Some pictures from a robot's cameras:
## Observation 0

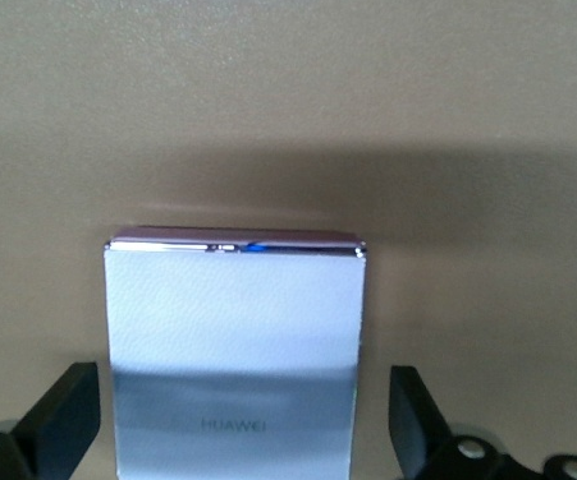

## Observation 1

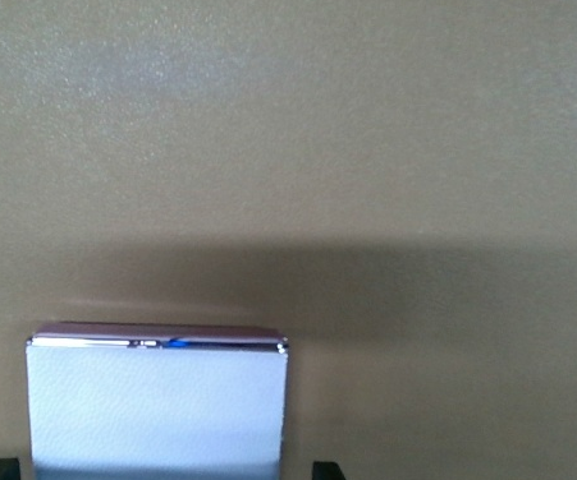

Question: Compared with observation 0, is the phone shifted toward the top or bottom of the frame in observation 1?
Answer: Bottom

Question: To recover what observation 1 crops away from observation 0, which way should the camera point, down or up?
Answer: Down

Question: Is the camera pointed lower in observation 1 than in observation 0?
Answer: No

